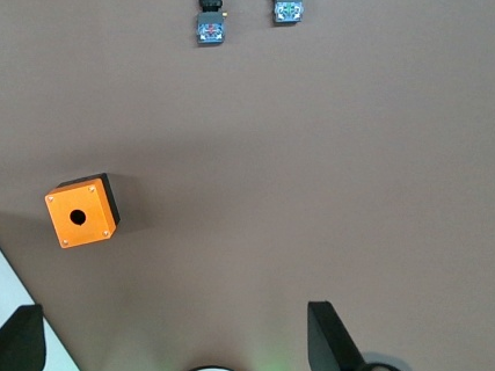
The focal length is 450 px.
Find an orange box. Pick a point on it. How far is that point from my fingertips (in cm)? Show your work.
Where the fingertips would meet: pixel (175, 311), depth ~ 16.4 cm
Orange box: pixel (82, 209), depth ~ 59.3 cm
Ahead = object depth - fingertip depth = 59.3 - 16.4 = 42.9 cm
Right of the fingertips ~ -15.1 cm
Down from the fingertips ~ 2.1 cm
Straight-line distance = sqrt(ahead**2 + right**2 + down**2) = sqrt(42.9**2 + (-15.1)**2 + 2.1**2) = 45.5 cm
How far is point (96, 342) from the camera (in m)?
0.703
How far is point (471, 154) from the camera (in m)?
0.624
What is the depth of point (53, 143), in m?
0.639
